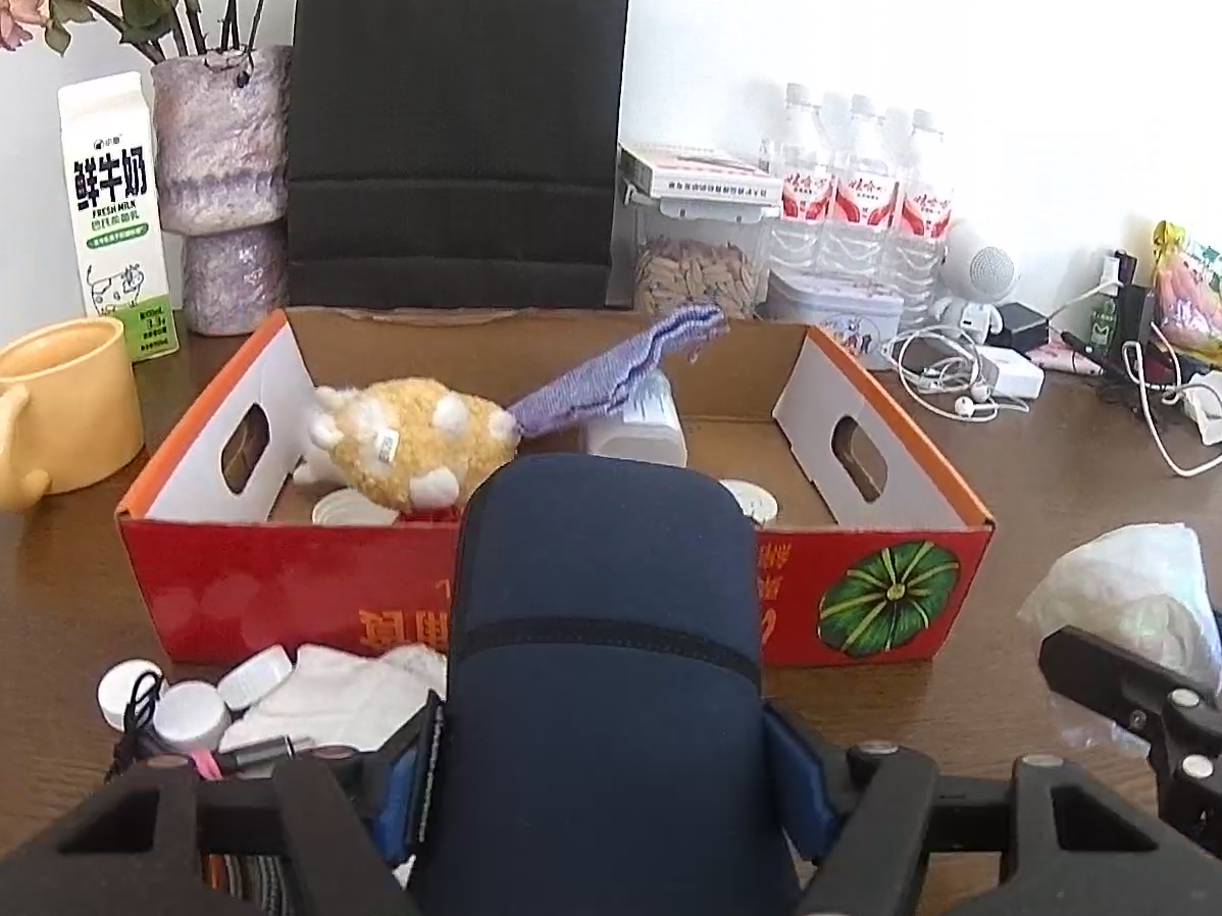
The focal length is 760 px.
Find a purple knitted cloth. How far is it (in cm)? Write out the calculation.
Pixel: (613, 377)
Endpoints: (518, 433), (724, 315)
Size in the image = sqrt((724 - 518)**2 + (433 - 315)**2) = 237 px
Real size ~ 11.1 cm
Distance = focal length * real size / size in the image = 760 * 11.1 / 237 = 35.6 cm
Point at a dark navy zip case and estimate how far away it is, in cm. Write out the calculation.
Pixel: (603, 663)
Endpoints: (449, 690), (762, 695)
Size in the image = sqrt((762 - 449)**2 + (695 - 690)**2) = 313 px
Real size ~ 5.6 cm
Distance = focal length * real size / size in the image = 760 * 5.6 / 313 = 13.6 cm
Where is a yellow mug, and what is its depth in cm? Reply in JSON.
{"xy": [62, 418], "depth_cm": 33.8}
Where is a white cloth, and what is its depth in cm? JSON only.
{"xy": [348, 704], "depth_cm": 24.0}
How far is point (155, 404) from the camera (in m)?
0.459
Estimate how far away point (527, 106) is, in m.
0.490
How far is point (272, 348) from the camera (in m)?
0.387
